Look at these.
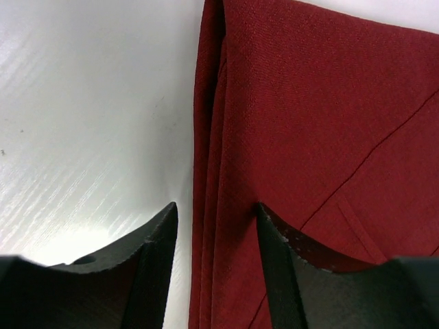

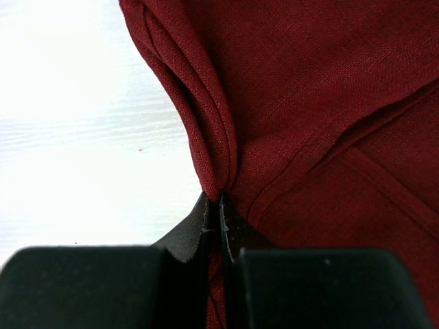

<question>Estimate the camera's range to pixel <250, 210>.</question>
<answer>roughly 5.7 inches</answer>
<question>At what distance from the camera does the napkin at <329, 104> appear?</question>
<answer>roughly 5.2 inches</answer>
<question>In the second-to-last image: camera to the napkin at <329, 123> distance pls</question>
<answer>roughly 6.8 inches</answer>
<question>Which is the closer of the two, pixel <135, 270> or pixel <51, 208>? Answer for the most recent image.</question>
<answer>pixel <135, 270></answer>
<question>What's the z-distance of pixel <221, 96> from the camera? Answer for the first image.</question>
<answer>roughly 5.5 inches</answer>
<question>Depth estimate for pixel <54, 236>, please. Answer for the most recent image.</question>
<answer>roughly 8.1 inches</answer>
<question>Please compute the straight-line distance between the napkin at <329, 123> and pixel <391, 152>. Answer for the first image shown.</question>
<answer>roughly 2.9 inches</answer>
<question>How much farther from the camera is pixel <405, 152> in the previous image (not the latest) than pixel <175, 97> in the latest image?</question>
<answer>3.1 inches</answer>
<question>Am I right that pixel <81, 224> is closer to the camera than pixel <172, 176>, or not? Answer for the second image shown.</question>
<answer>nope</answer>
